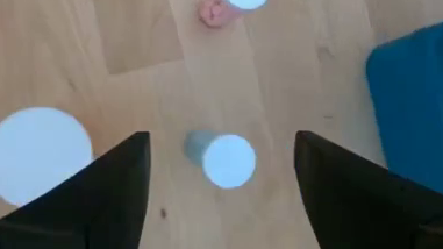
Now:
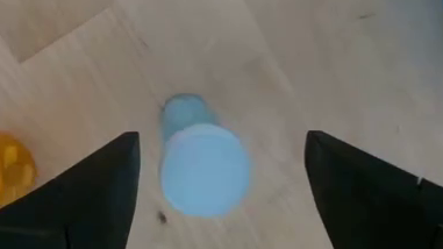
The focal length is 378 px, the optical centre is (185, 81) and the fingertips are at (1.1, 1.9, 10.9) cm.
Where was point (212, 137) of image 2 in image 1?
[236, 142]
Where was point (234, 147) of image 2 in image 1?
[248, 153]
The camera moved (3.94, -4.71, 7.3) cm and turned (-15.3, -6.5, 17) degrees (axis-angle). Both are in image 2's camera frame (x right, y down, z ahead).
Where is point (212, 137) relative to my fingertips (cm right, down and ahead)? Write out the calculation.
Same point in image 1: (236, 142)
Lens distortion: small
Corrected for the turn = (236, 142) rotated by (15.3, 6.5, -17) degrees = (281, 18)
Disparity in y = 18 - 137 = -119 px
Pixels from centre = 18 - 81 = -63 px
Depth = (focal length * move down - pixels from centre * move ahead) / disparity = (378 * (-4.71) - (-63) * 7.3) / (-119) = (-1780.38 - (-459.9)) / (-119) = -1320.48 / (-119) = 11.1 cm
Right of the camera = (x - centre x) * depth / focal length = (212 - 185) * 11.1 / 378 = 0.8 cm
Down from the camera = (y - centre y) * depth / focal length = (137 - 81) * 11.1 / 378 = 1.6 cm
Offset = (right, down, depth) - fingertips = (0.8, 1.6, 11.1) - (1.1, 1.9, 10.9) = (-0.3, -0.3, 0.2) cm
Would the fingertips close on that exact spot? yes
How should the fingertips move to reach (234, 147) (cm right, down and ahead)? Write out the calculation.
Same point in image 1: (248, 153)
Lens distortion: small
Corrected for the turn = (248, 153) rotated by (15.3, 6.5, -17) degrees = (296, 25)
Disparity in y = 25 - 147 = -122 px
Pixels from centre = 25 - 81 = -56 px
Depth = (focal length * move down - pixels from centre * move ahead) / disparity = (378 * (-4.71) - (-56) * 7.3) / (-122) = (-1780.38 - (-408.8)) / (-122) = -1371.58 / (-122) = 11.2 cm
Right of the camera = (x - centre x) * depth / focal length = (234 - 185) * 11.2 / 378 = 1.5 cm
Down from the camera = (y - centre y) * depth / focal length = (147 - 81) * 11.2 / 378 = 2.0 cm
Offset = (right, down, depth) - fingertips = (1.5, 2.0, 11.2) - (1.1, 1.9, 10.9) = (0.4, 0.1, 0.3) cm
Would the fingertips close on that exact spot? yes
